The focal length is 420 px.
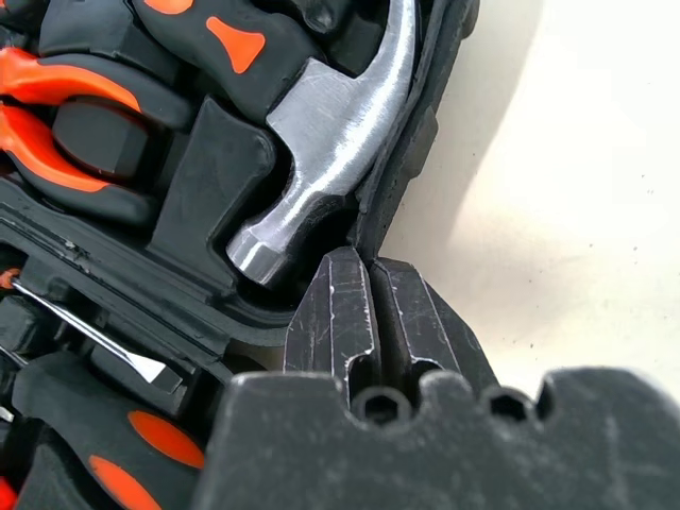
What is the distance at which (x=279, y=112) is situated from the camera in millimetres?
116

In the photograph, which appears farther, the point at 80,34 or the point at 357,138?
the point at 80,34

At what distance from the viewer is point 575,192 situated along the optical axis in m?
0.12

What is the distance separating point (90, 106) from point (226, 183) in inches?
2.39

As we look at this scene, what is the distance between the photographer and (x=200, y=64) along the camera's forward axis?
127 mm

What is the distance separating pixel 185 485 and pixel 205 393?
0.085 feet

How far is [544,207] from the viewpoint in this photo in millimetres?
119

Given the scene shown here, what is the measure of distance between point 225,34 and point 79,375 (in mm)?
120

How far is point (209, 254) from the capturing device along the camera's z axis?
0.385 feet

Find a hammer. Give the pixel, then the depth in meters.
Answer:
(328, 149), 0.112 meters

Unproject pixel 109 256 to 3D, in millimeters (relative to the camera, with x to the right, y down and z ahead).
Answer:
(-68, 2, 123)

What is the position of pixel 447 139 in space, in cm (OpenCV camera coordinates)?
(3.3, -3.4, 12.9)

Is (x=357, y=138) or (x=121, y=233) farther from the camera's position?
(x=121, y=233)

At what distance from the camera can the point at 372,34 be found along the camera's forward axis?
4.51 inches

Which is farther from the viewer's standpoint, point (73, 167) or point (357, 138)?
point (73, 167)

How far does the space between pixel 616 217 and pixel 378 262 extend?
2.74 inches

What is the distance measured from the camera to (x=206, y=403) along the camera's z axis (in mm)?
134

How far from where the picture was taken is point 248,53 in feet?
0.39
